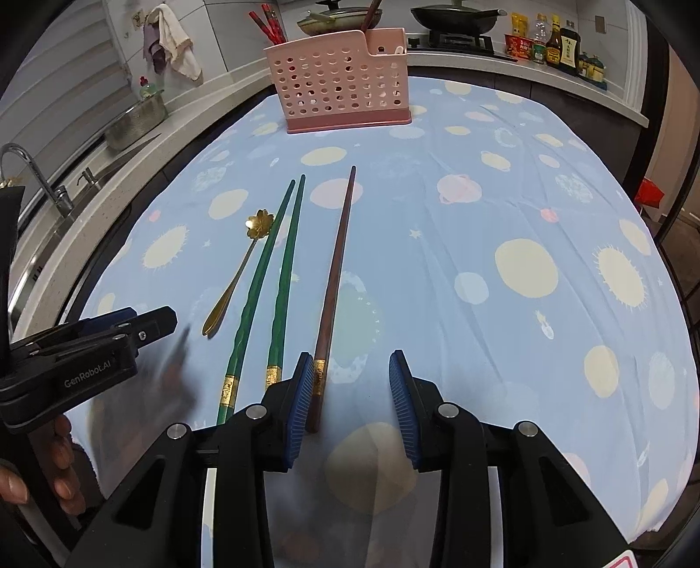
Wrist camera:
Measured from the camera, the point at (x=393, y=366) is 5 inches away.
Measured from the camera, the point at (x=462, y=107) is 13 inches away.
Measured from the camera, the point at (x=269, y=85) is 25 inches away.
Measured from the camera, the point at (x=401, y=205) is 8 inches away.
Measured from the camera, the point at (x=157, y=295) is 8 inches away.
